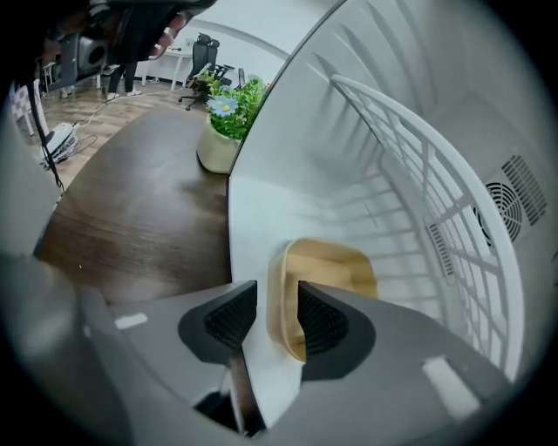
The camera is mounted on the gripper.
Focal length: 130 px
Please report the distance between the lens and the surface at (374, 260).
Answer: 18.1 cm.
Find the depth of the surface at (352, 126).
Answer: 13.9 cm.
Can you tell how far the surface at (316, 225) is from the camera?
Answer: 22.1 cm.
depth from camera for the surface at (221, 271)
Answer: 16.8 cm.
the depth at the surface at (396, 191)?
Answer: 17.2 cm.
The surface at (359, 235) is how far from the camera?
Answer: 21.2 cm.
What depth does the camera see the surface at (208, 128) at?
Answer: 19.0 cm.
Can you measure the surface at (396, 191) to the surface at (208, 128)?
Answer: 33.7 cm.
